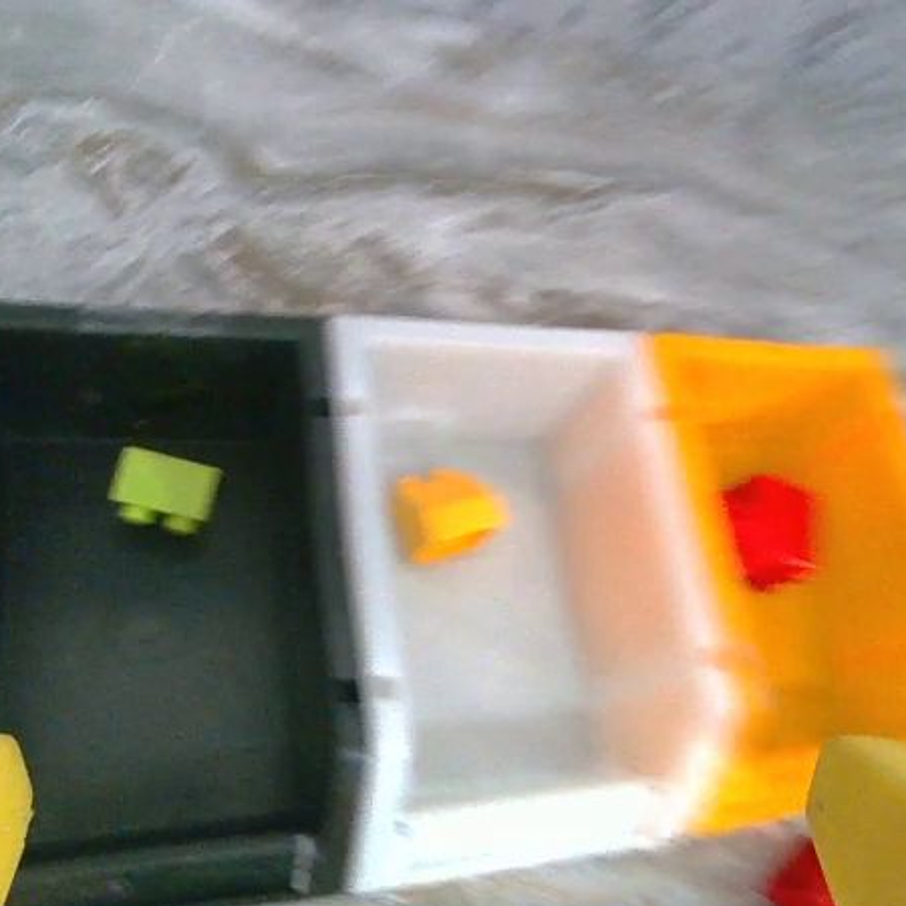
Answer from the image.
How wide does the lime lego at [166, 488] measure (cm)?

About 3.6 centimeters, judging by the image.

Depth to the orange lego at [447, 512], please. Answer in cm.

It's about 30.0 centimeters away.

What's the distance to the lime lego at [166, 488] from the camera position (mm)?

Maybe 277 millimeters.

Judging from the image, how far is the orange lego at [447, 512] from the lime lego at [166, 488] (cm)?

roughly 10.3 centimeters

